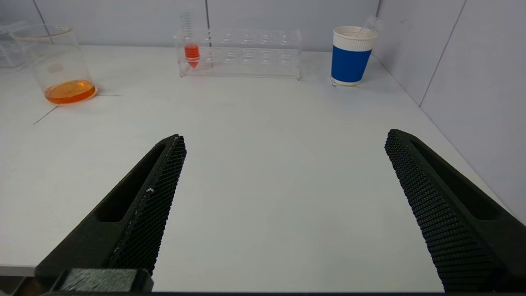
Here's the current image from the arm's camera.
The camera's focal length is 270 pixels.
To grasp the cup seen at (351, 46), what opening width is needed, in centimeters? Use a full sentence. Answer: The breadth of the cup seen at (351, 46) is about 6.3cm.
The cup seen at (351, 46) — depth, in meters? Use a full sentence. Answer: The z-distance from the camera to the cup seen at (351, 46) is 0.454m.
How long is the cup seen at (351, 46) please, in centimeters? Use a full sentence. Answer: The actual length of the cup seen at (351, 46) is close to 10.9cm.
